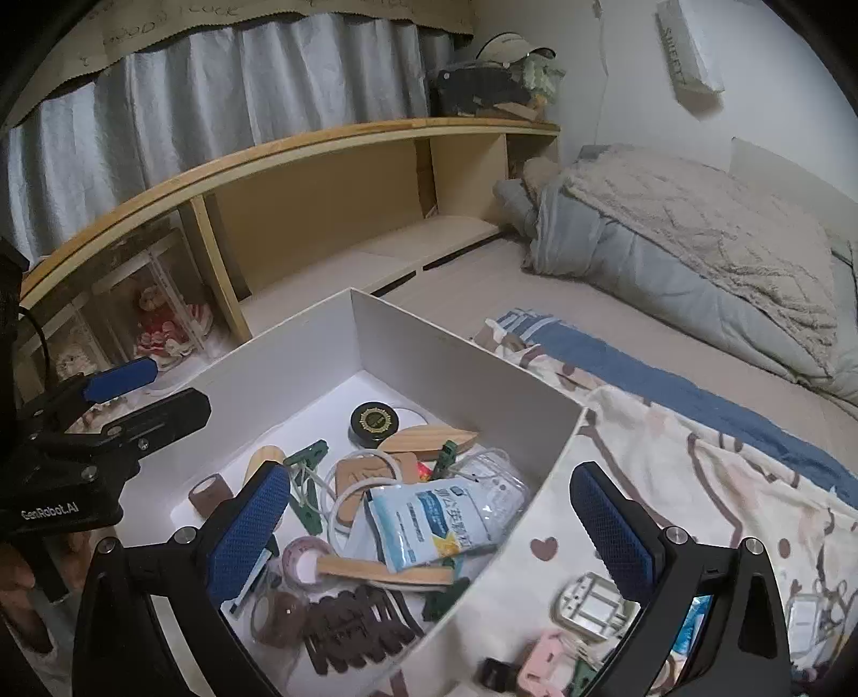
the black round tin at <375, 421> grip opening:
0.049 m
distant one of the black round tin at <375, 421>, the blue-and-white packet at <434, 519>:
The black round tin
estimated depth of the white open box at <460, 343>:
0.274 m
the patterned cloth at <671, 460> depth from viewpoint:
0.276 m
